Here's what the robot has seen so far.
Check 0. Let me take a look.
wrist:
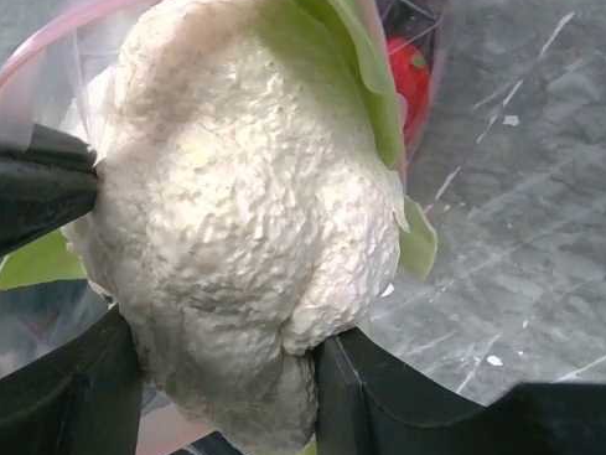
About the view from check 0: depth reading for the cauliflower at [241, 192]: 10 centimetres.
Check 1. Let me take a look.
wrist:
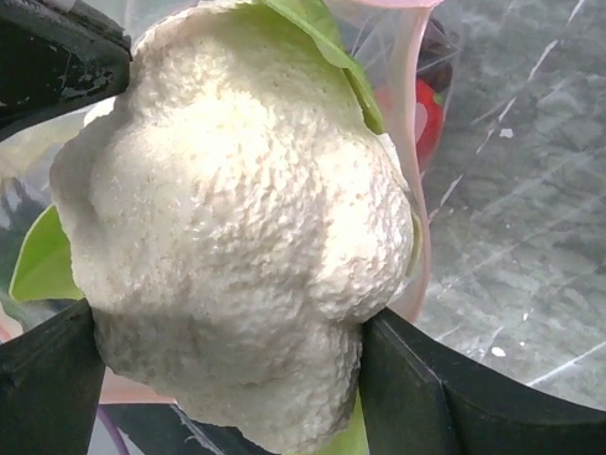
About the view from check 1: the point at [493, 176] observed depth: 37 centimetres.
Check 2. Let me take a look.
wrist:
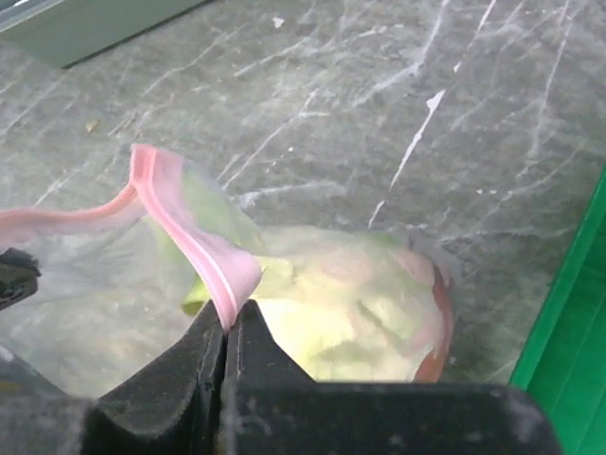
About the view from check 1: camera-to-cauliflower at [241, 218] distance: 11 centimetres.
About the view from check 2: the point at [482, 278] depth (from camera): 46 centimetres.
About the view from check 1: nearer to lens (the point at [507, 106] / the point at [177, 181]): The point at [177, 181].
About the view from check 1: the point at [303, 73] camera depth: 12 centimetres.
